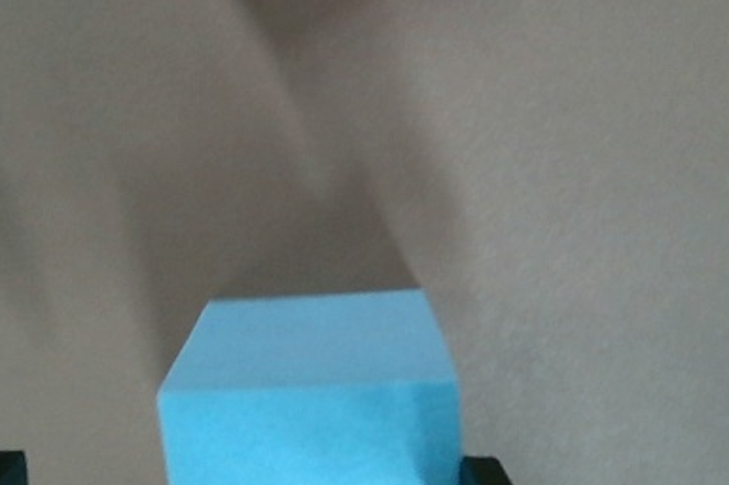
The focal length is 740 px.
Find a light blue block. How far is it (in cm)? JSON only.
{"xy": [311, 410], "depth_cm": 14.1}
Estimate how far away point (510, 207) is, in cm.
19.1
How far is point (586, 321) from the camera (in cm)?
19.6
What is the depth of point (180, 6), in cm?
18.7
